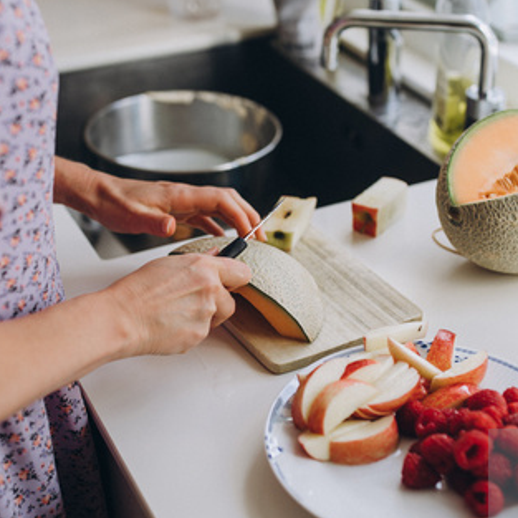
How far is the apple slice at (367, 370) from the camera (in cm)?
88.7
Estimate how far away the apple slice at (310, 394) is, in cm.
87.1
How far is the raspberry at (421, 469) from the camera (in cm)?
79.8
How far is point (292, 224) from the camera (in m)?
1.170
